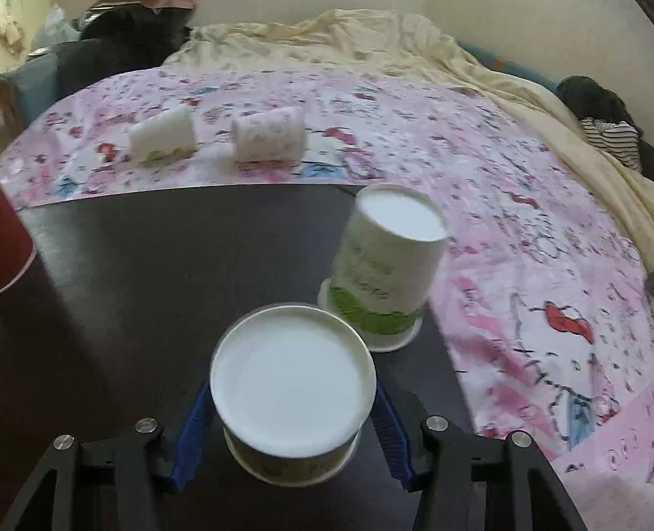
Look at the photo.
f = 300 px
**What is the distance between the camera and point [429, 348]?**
It's 0.19 metres away.

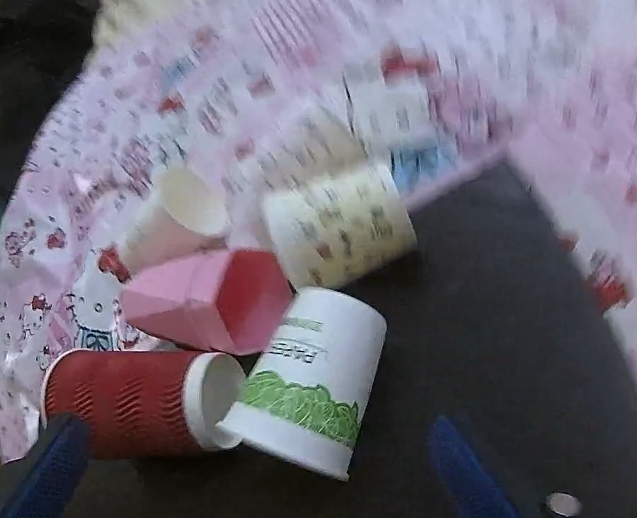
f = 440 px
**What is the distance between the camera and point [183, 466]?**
It's 0.27 metres away.

